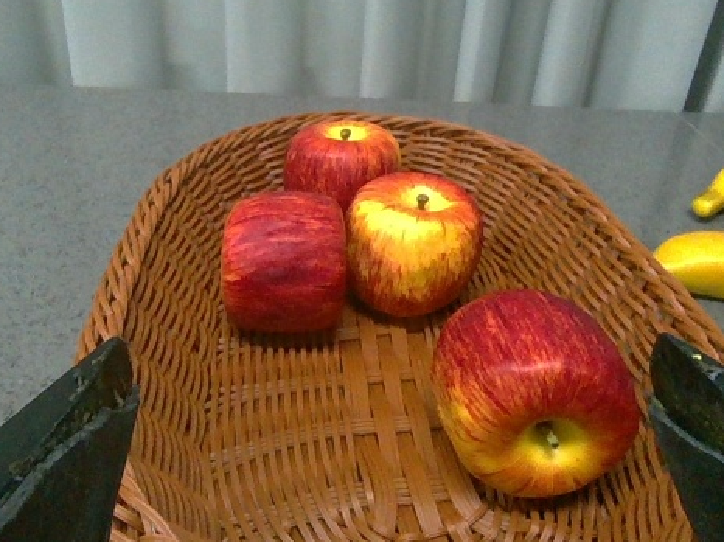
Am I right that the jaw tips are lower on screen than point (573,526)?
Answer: No.
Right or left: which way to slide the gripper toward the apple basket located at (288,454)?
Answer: Left.
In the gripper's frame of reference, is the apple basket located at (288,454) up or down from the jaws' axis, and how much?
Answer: Down by 5.4 in.
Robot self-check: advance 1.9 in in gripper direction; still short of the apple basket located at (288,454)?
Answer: Yes.
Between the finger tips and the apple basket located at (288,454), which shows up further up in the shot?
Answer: The finger tips.
